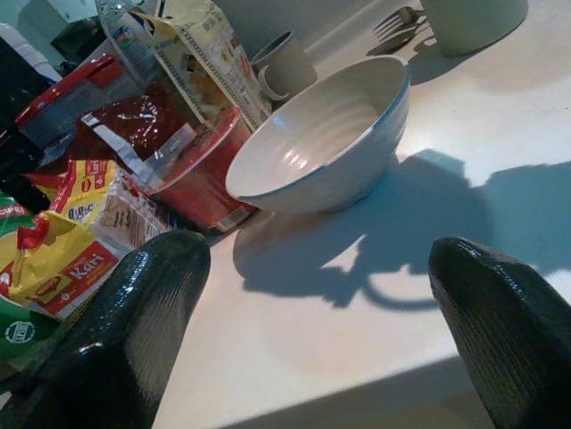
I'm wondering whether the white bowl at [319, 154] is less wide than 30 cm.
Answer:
Yes
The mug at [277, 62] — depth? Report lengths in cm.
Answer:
55.4 cm
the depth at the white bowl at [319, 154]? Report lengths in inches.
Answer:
13.5 in
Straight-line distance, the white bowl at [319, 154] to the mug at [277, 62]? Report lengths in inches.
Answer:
11.0 in
